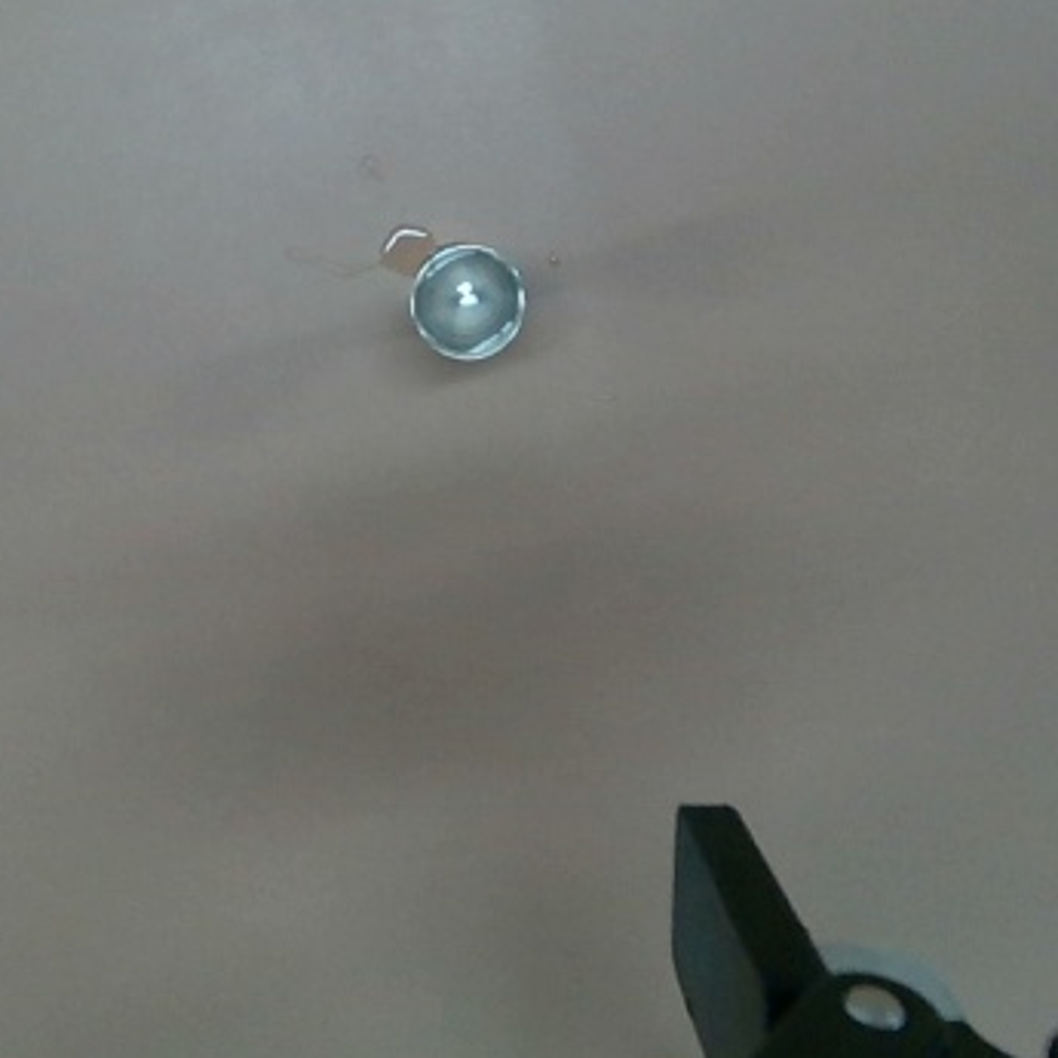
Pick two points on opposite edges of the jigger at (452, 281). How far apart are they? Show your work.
True size ≈ 5.6 cm
Opposite edges: (434, 349), (464, 242)
Size in pixels = √((464 - 434)² + (349 - 242)²) = 111 px
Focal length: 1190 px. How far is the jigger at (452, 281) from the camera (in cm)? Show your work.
Depth = focal length · true size / size in pixels = 1190 · 5.6 / 111 = 60.0 cm
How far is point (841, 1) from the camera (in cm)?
58.8
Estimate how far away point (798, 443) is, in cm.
62.3
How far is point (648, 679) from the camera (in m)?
0.64
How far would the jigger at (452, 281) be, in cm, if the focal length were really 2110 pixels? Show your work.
Depth = focal length · true size / size in pixels = 2110 · 5.6 / 111 = 106.5 cm
